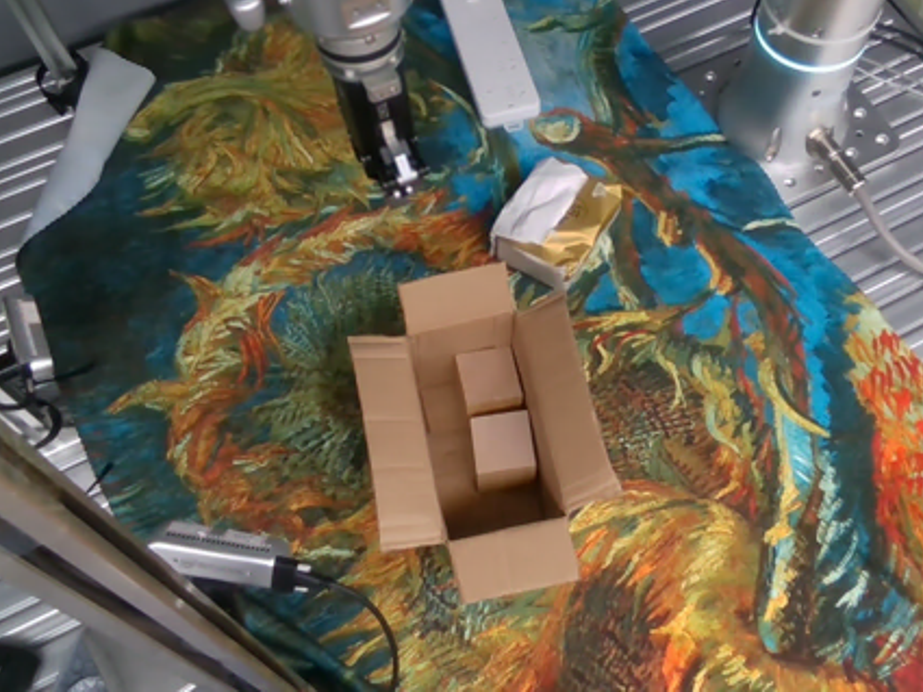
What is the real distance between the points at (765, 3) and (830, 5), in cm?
8.8
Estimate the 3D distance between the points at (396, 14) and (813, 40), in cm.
48.6
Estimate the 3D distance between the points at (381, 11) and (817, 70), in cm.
53.5
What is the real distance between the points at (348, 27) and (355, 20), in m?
0.008
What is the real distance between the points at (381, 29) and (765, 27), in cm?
49.2
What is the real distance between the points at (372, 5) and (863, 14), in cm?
53.3
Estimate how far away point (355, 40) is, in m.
0.751
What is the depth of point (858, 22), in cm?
102.4
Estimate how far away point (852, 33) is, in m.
1.036
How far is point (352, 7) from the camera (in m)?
0.725
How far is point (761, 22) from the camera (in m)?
1.087
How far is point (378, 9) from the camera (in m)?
0.738
